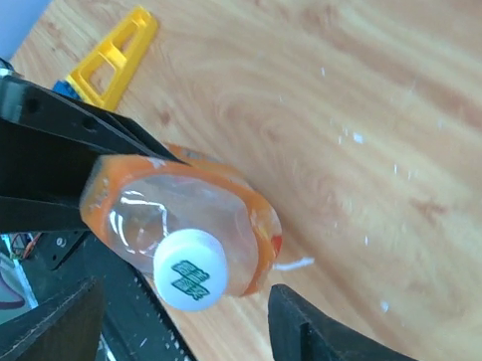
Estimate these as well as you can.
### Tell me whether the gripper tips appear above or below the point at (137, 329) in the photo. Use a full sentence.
The gripper tips appear above the point at (137, 329) in the photo.

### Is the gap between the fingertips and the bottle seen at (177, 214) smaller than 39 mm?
no

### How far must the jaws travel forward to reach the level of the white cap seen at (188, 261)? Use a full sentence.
The axial distance from the jaws to the white cap seen at (188, 261) is 1.6 cm.

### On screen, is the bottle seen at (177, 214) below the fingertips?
No.

